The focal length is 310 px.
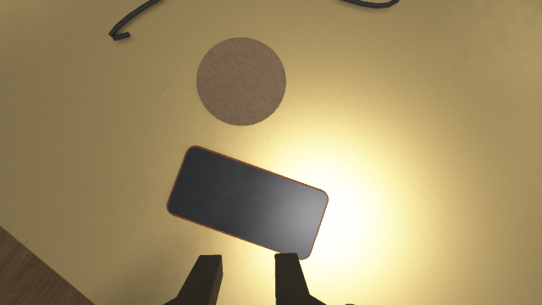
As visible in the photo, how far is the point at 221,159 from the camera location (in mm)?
324

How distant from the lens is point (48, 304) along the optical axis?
0.999 metres

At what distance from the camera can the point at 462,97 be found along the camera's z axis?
0.349m

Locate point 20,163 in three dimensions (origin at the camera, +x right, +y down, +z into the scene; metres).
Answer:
(-0.261, 0.012, 0.322)

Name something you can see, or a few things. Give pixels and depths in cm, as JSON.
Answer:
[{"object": "coaster", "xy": [240, 81], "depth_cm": 33.4}, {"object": "phone", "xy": [247, 202], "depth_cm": 32.2}]

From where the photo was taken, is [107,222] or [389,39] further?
[389,39]

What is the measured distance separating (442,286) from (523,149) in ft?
0.587

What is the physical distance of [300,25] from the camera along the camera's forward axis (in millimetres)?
346

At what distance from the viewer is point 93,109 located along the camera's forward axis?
1.081ft

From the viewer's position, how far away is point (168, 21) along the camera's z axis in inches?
13.35

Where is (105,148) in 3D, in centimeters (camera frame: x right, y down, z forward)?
(-17.5, -0.4, 32.7)

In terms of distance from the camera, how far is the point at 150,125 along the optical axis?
0.331m

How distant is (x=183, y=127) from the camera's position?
332 millimetres

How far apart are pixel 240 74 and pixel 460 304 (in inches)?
13.51

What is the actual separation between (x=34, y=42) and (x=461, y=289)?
20.87 inches

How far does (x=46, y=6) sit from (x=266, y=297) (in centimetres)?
39.1

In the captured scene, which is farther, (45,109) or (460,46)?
(460,46)
